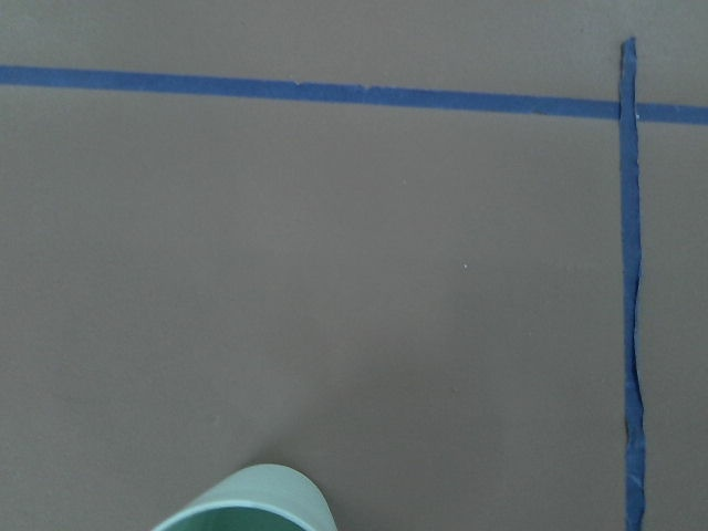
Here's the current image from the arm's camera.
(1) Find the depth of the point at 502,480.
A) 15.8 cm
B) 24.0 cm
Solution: B
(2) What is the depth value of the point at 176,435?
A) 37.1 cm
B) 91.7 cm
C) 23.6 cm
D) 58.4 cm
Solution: C
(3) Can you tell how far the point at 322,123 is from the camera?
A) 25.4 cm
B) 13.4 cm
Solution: A
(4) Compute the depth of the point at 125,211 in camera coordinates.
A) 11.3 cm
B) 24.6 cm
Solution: B
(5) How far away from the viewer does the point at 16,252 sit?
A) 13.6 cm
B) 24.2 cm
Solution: B
